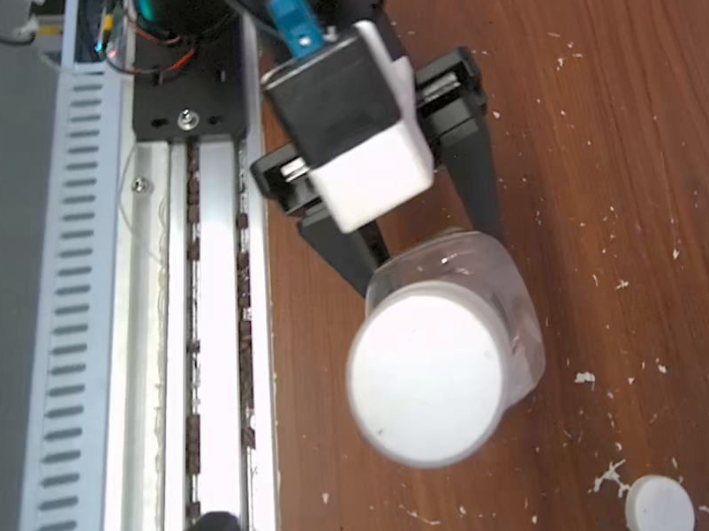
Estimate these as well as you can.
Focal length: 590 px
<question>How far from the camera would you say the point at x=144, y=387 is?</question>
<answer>37.8 cm</answer>
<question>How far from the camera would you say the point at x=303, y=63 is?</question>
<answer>16.1 cm</answer>
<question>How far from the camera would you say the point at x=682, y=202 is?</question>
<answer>42.6 cm</answer>
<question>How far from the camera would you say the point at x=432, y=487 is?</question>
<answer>36.5 cm</answer>
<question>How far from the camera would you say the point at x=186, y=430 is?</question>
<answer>37.9 cm</answer>
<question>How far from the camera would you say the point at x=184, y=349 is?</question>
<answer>38.8 cm</answer>
